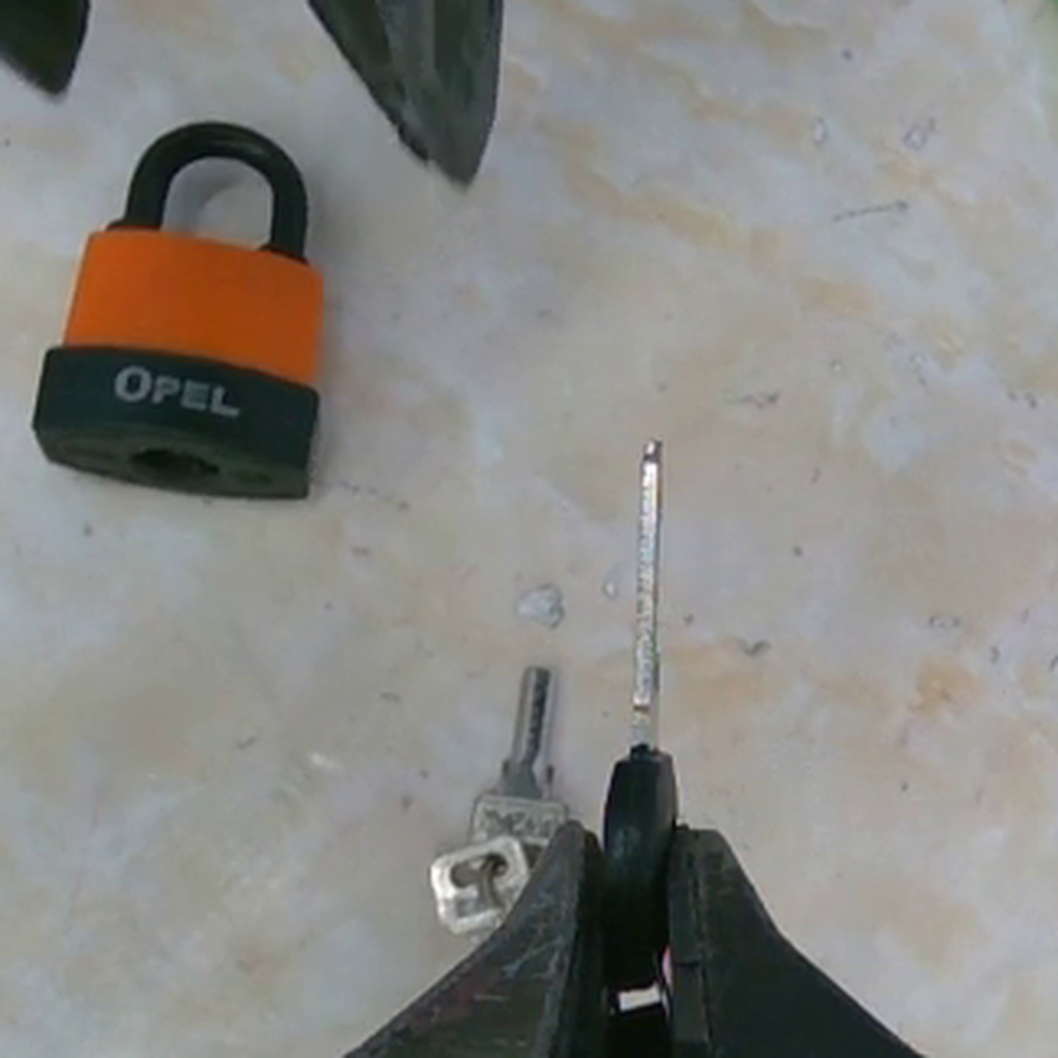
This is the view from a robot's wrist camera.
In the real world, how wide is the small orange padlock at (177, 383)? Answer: Somewhere near 42 millimeters.
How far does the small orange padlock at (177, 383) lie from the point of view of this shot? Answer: 216 millimeters.
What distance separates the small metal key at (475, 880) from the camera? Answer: It's 234 millimeters away.
